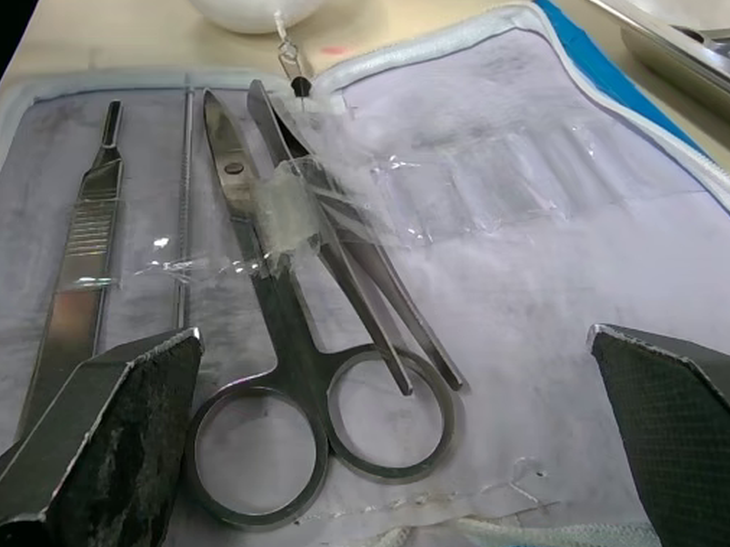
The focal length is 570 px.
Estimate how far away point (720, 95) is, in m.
0.161
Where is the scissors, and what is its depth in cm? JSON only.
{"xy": [305, 375], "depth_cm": 10.3}
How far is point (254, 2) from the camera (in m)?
0.197
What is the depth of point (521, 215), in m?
0.129
